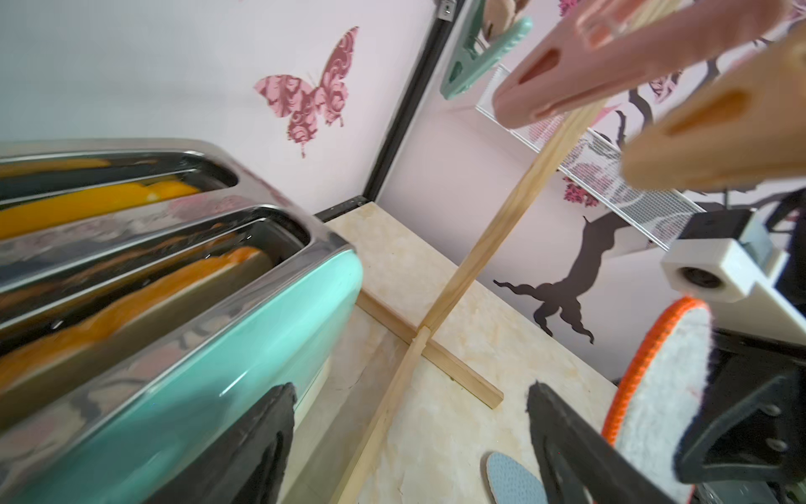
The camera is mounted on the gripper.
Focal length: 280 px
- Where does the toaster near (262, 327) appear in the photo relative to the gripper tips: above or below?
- above
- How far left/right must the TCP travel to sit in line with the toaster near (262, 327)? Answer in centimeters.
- 6.1 cm left
